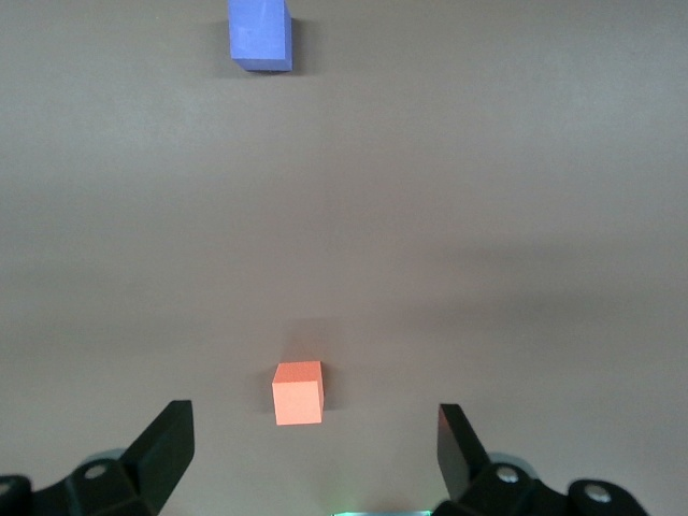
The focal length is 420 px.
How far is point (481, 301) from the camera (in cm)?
57.8
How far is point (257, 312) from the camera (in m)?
0.58
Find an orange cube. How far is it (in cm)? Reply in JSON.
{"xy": [299, 392], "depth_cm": 54.6}
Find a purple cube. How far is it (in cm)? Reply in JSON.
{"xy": [259, 33], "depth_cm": 44.0}
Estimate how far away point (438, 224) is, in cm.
55.3
